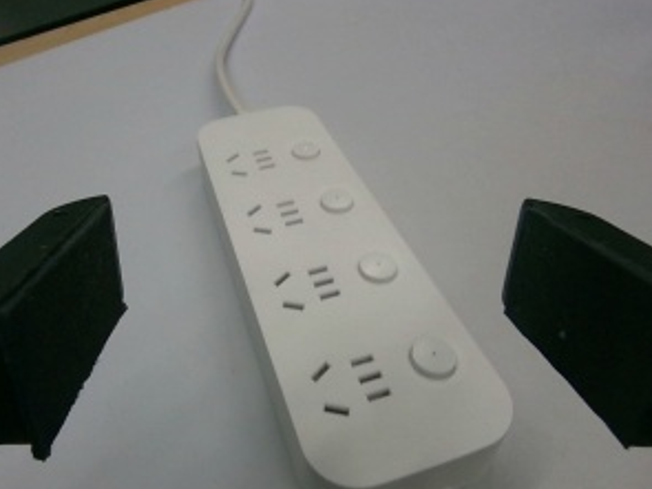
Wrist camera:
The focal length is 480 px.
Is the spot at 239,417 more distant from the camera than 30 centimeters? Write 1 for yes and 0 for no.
0

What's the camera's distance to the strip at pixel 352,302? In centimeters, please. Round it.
roughly 18 centimeters

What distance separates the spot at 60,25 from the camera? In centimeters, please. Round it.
roughly 162 centimeters

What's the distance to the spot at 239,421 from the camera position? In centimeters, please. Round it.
roughly 18 centimeters

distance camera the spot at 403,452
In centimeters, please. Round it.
roughly 14 centimeters

